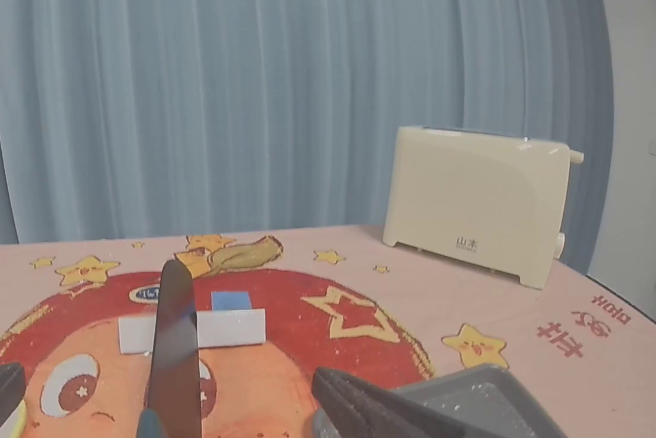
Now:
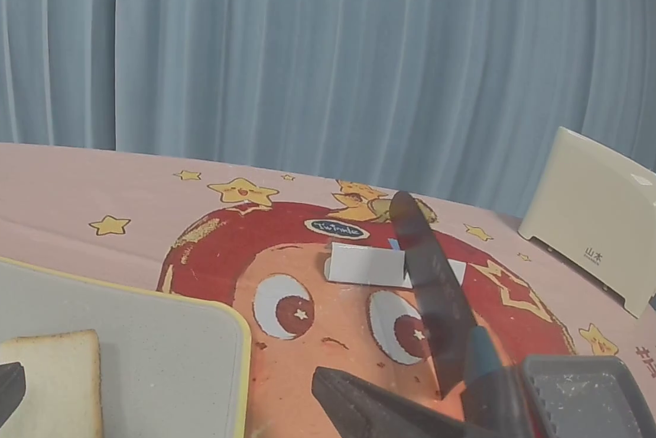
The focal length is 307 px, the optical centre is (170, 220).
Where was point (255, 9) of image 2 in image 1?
[121, 78]
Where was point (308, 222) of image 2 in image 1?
[133, 292]
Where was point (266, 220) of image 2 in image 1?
[92, 298]
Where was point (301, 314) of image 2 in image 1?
[82, 391]
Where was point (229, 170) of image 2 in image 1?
[83, 248]
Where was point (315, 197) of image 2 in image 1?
[154, 261]
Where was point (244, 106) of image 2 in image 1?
[128, 171]
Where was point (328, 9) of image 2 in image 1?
[188, 65]
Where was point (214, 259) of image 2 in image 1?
[27, 348]
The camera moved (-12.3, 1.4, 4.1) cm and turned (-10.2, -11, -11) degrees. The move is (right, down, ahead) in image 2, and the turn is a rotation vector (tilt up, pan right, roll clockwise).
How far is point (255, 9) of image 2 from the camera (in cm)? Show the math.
Match in image 1: (121, 78)
Lens distortion: too large to triangulate
Depth by eye ≈ 72.4 cm
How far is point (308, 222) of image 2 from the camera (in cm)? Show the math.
Match in image 1: (133, 292)
Lens distortion: too large to triangulate
Depth by eye ≈ 29.3 cm
